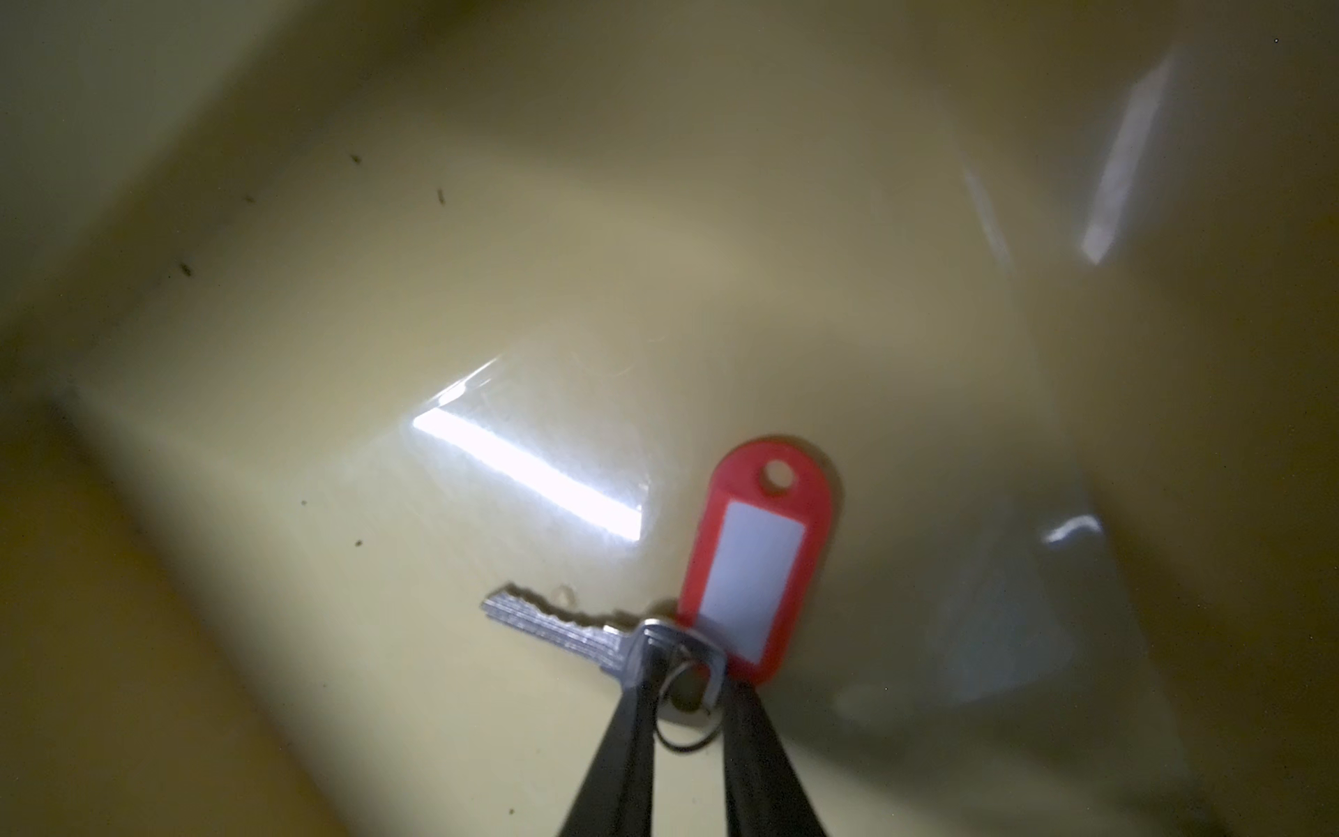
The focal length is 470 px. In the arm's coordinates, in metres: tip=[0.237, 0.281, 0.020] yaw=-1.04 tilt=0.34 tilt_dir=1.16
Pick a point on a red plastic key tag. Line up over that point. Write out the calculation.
Red plastic key tag: pixel (764, 524)
Where the gripper would land: (678, 701)
Error right in the image ≈ 0.015 m
Error up in the image ≈ 0.035 m
Image right, in the arm's axes = (cos(yaw), sin(yaw)) = (cos(-1.04), sin(-1.04)) = (0.506, -0.862)
Image up, in the arm's axes = (-sin(yaw), cos(yaw)) = (0.862, 0.506)
Move = error right × image right + error up × image up = 0.015 × (0.506, -0.862) + 0.035 × (0.862, 0.506) = (0.038, 0.005) m
New position = tip + move = (0.237, 0.281) + (0.038, 0.005) = (0.275, 0.286) m
Length of the move = √(0.038² + 0.005²) = 0.038 m
Lined up to begin with (within 0.02 m)? 0.038 ≥ 0.02, so no
